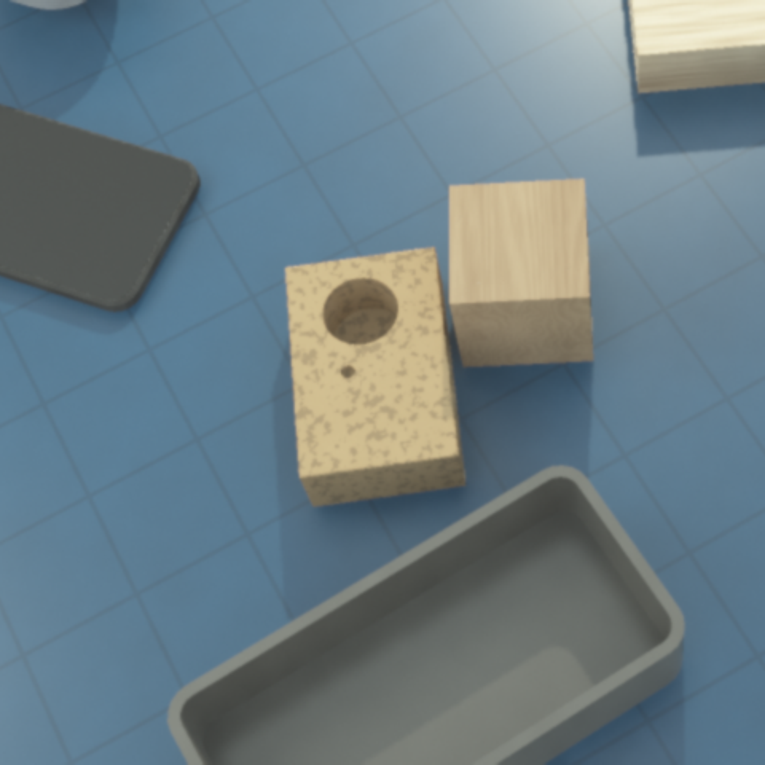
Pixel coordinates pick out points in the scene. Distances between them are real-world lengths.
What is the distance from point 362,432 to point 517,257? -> 8.8 centimetres
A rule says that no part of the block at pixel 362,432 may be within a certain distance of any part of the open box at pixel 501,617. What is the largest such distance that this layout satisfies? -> 2.6 centimetres
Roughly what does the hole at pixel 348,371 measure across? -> 0.6 centimetres
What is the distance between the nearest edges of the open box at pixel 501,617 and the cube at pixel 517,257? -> 6.2 centimetres
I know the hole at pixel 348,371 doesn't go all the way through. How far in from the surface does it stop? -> 0.3 centimetres
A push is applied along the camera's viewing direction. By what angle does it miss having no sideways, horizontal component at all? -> 28°
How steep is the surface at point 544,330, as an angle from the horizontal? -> 90°
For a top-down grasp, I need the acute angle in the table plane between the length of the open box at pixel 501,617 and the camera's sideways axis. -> 30°
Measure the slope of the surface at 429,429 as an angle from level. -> 0°
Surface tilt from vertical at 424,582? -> 1°
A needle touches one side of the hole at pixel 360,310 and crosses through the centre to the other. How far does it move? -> 3.0 centimetres
